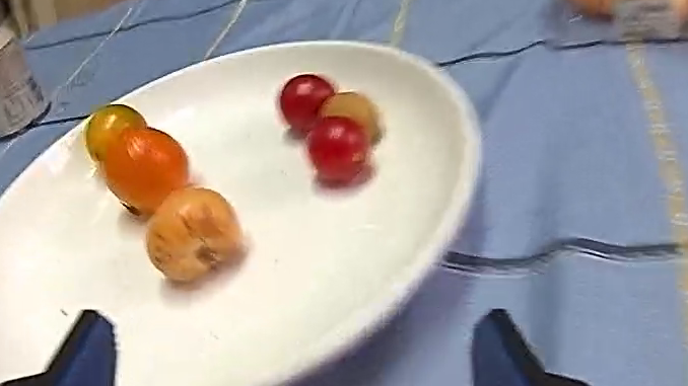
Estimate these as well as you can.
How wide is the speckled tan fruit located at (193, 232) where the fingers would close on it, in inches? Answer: 1.7
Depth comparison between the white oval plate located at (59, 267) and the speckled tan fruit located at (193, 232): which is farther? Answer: white oval plate
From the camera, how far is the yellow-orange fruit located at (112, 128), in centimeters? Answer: 31.2
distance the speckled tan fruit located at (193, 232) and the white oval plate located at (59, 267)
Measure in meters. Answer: 0.098
